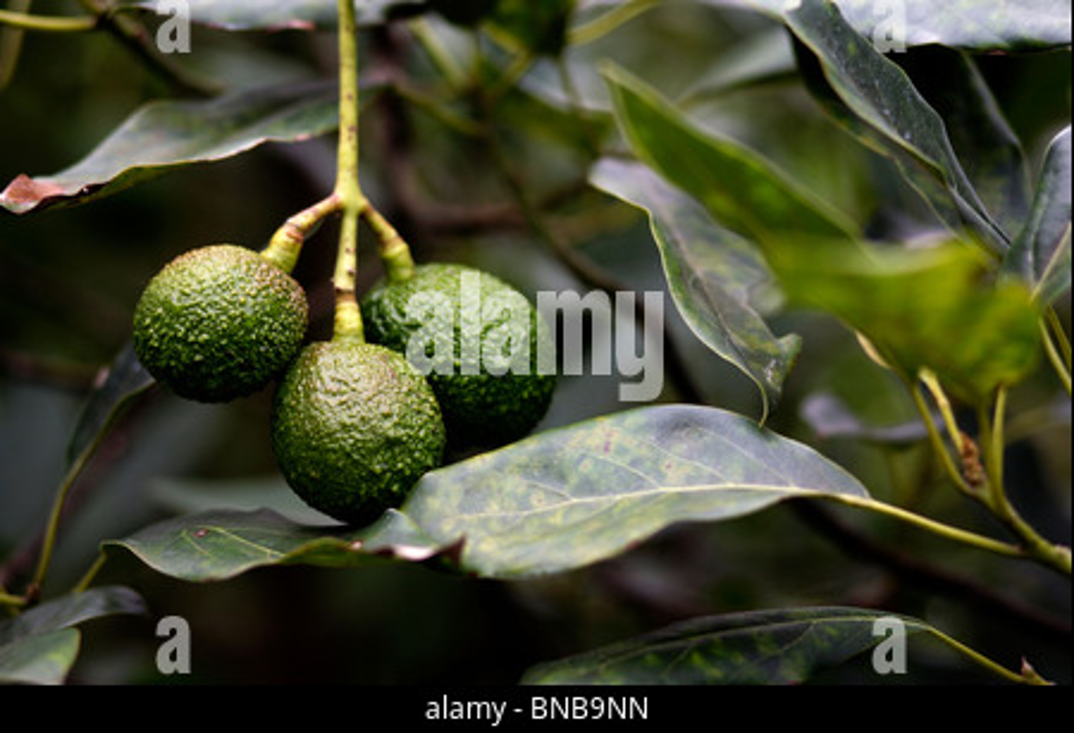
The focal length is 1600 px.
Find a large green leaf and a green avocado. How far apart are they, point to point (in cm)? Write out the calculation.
Large green leaf: pixel (528, 500), depth ~ 47.5 cm
Green avocado: pixel (468, 349), depth ~ 52.1 cm
Gap across the image ~ 4.9 cm
Depth gap = 52.1 - 47.5 = 4.6 cm
Distance = sqrt(gap across the image**2 + depth gap**2) = sqrt(4.9**2 + 4.6**2) = 6.7 cm
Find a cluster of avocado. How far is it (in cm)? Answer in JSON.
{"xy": [349, 378], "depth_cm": 48.8}
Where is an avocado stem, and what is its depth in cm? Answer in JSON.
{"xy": [390, 244], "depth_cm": 54.0}
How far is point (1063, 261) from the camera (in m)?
0.478
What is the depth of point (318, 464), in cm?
48.3
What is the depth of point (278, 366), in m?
0.508
